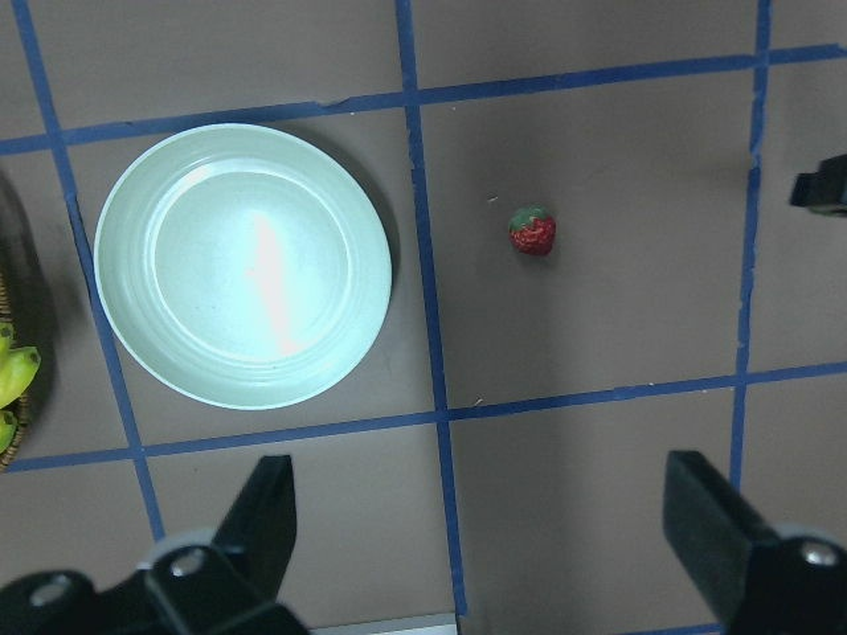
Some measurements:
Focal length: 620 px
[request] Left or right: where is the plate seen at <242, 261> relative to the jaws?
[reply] The plate seen at <242, 261> lies to the gripper's left.
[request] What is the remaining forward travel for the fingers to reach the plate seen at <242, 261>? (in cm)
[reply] The axial distance from the jaws to the plate seen at <242, 261> is 28.3cm.
